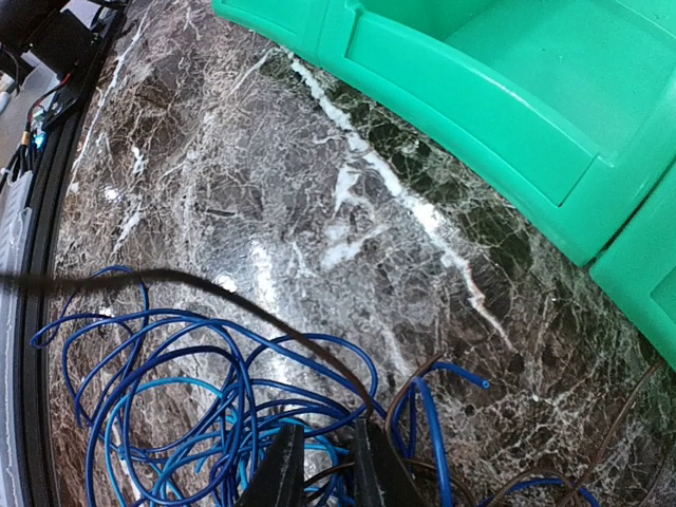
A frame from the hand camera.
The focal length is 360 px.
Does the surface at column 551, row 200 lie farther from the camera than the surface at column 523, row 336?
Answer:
nope
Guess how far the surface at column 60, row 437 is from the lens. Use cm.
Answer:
15.0
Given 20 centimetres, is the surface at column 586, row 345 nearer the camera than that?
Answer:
yep
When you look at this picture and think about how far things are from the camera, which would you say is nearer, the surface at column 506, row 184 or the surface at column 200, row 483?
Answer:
surface at column 506, row 184
